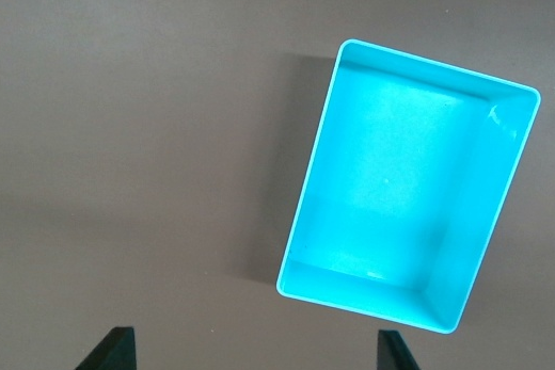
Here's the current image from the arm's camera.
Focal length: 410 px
**Question:** Let's figure out how wide the turquoise bin is. Report lengths in mm. No need to be exact.
**Answer:** 250

